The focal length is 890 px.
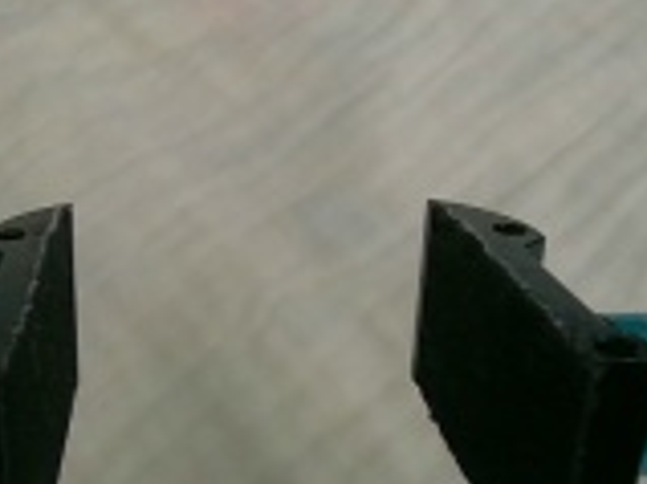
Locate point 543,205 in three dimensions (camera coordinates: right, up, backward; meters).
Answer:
(0.042, 0.007, -0.186)

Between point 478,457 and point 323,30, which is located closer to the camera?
point 478,457

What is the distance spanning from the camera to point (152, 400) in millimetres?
156

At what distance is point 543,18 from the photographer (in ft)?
0.695

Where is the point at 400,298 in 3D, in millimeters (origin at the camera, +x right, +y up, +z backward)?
(14, -11, -172)

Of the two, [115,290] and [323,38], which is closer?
[115,290]

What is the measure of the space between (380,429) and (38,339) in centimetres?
8.8

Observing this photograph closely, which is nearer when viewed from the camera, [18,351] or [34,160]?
[18,351]

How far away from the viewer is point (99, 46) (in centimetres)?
19.7

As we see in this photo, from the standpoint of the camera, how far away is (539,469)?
0.272 ft

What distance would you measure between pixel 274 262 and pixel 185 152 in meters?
0.032

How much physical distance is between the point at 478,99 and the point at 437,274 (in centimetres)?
9.8

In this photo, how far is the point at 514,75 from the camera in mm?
203

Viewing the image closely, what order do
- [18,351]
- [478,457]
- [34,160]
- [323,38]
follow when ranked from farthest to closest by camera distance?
[323,38]
[34,160]
[478,457]
[18,351]

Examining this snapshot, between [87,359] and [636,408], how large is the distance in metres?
0.107

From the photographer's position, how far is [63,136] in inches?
7.21

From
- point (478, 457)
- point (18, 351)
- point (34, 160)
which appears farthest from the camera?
point (34, 160)

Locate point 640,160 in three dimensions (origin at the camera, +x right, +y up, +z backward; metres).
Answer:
(0.063, 0.017, -0.194)

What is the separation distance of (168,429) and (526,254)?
82 mm

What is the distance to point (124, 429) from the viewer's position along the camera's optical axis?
0.500 ft

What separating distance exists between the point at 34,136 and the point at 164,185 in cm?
3.1

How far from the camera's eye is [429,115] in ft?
0.640

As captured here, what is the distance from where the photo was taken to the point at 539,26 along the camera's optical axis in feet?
0.692
